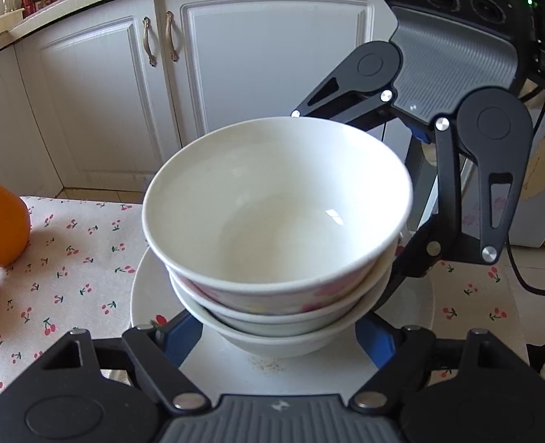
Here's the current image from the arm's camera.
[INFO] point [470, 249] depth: 121 millimetres
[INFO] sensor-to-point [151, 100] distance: 795 millimetres
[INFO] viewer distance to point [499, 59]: 108 millimetres
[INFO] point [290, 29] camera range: 624 millimetres
